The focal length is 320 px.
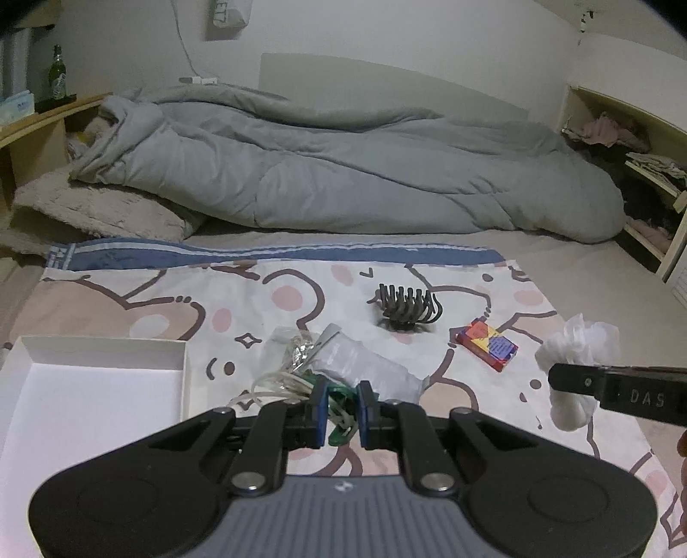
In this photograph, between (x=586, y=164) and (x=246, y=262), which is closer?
(x=246, y=262)

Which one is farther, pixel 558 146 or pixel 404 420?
pixel 558 146

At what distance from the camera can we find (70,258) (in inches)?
17.19

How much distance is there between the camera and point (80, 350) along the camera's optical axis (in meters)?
0.310

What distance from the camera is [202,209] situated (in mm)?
589

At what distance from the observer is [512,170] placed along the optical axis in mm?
820

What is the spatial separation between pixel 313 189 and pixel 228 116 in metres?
0.313

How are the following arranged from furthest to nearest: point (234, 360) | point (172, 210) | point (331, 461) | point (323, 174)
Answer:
1. point (323, 174)
2. point (172, 210)
3. point (234, 360)
4. point (331, 461)

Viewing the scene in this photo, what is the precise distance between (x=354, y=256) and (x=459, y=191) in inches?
15.10

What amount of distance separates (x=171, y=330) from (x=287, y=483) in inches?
16.61

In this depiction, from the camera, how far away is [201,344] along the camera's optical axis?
40.6 cm

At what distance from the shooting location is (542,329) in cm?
50.4

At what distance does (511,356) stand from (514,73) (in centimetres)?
132.0

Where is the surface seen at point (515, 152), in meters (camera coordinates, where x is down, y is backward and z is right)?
(-0.590, -0.943, 0.632)

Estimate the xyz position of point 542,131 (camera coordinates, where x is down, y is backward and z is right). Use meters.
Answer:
(-0.753, -0.980, 0.826)

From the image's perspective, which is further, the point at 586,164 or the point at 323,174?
the point at 586,164

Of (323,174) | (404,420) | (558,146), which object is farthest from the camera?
(558,146)

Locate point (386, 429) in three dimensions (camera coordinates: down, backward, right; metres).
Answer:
(0.037, -0.097, 0.014)

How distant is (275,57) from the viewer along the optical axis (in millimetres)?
821

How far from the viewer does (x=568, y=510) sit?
0.135ft

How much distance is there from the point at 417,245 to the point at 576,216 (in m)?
0.680

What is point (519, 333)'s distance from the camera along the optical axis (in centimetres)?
49.8

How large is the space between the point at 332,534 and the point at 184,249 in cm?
59.5
